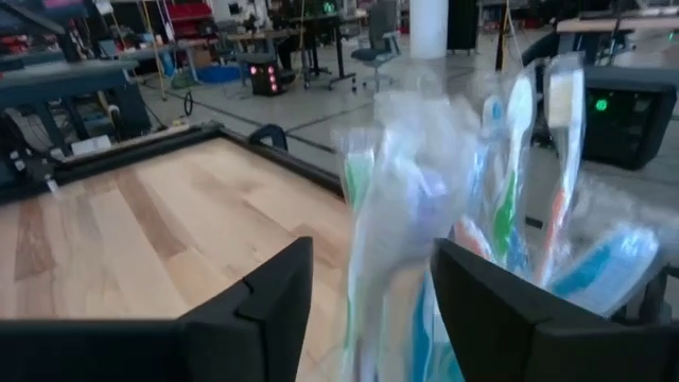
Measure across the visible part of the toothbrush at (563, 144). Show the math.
Real size ≈ 10.9 cm
Endpoints: (555, 263), (568, 73)
Size in pixels = √((568 - 555)² + (263 - 73)²) = 190 px
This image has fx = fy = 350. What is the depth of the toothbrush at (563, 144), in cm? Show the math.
Depth = focal length × real size / size in pixels = 350 × 10.9 / 190 = 20.1 cm
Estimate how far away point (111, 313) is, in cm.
31.4
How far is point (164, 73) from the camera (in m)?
5.63
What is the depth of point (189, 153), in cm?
68.4
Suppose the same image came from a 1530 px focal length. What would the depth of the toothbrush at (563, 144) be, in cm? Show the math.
Depth = focal length × real size / size in pixels = 1530 × 10.9 / 190 = 87.8 cm
